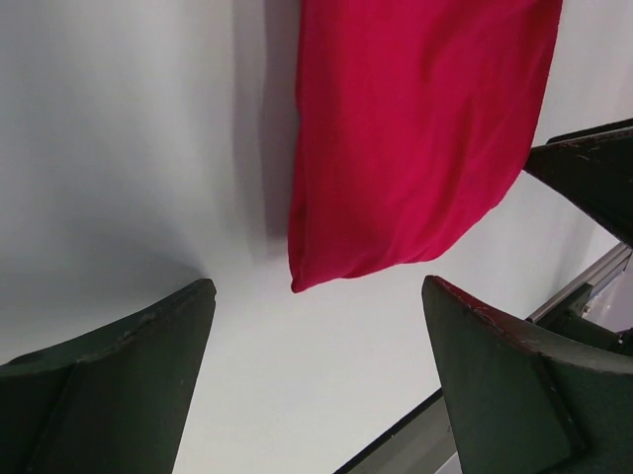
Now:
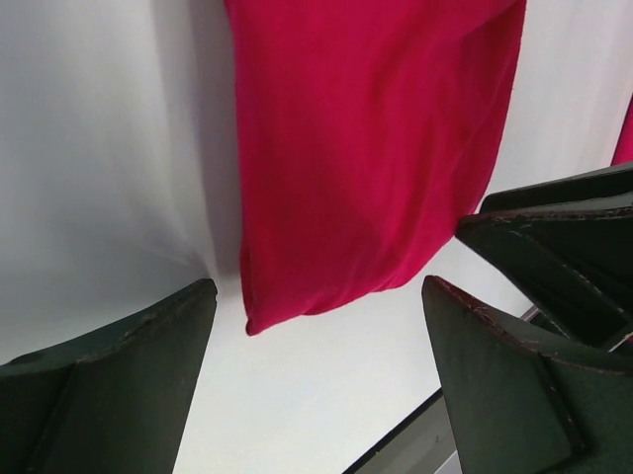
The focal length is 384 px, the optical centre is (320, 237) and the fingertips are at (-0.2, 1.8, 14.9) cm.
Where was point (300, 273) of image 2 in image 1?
[349, 233]
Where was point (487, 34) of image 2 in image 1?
[526, 16]
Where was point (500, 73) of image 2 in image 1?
[536, 57]
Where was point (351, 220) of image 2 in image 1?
[397, 186]
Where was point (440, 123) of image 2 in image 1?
[478, 104]
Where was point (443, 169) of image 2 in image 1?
[479, 148]
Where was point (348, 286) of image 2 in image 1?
[391, 249]
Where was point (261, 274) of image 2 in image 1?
[314, 229]
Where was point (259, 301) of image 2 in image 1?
[310, 255]
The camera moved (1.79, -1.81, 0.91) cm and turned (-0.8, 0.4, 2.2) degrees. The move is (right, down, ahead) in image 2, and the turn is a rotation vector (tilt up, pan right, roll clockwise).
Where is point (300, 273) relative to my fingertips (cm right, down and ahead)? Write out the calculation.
Match in image 1: (349, 233)
Lens distortion: small
Corrected for the turn = (349, 233) rotated by (0.8, -0.4, -2.2) degrees = (346, 227)
Parallax in x = 346 − 300 = 46 px
Pixels from centre = 346 − 320 = 26 px
Depth = (focal length × move right − pixels from centre × move ahead) ÷ parallax = (384 × 1.79 − 26 × 0.91) ÷ 46 = (687.36 − 23.66) ÷ 46 = 663.7 ÷ 46 = 14.4 cm
Right of the camera = (x − centre x) × depth ÷ focal length = (300 − 320) × 14.4 ÷ 384 = -0.8 cm
Down from the camera = (y − centre y) × depth ÷ focal length = (273 − 237) × 14.4 ÷ 384 = 1.3 cm
Offset = (right, down, depth) − fingertips = (-0.8, 1.3, 14.4) − (-0.2, 1.8, 14.9) = (-0.6, -0.5, -0.5) cm
If I closed now, would that point be between the fingertips? yes
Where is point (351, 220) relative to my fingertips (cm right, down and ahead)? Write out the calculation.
Match in image 1: (397, 186)
Lens distortion: small
Corrected for the turn = (397, 186) rotated by (0.8, -0.4, -2.2) degrees = (392, 178)
Parallax in y = 178 − 220 = -42 px
Pixels from centre = 178 − 237 = -59 px
Depth = (focal length × move down − pixels from centre × move ahead) ÷ parallax = (384 × (-1.81) − (-59) × 0.91) ÷ (-42) = (-695.04 − (-53.69)) ÷ (-42) = -641.35 ÷ (-42) = 15.3 cm
Right of the camera = (x − centre x) × depth ÷ focal length = (351 − 320) × 15.3 ÷ 384 = 1.2 cm
Down from the camera = (y − centre y) × depth ÷ focal length = (220 − 237) × 15.3 ÷ 384 = -0.7 cm
Offset = (right, down, depth) − fingertips = (1.2, -0.7, 15.3) − (-0.2, 1.8, 14.9) = (1.4, -2.5, 0.4) cm
If I closed now, would that point be between the fingertips? no
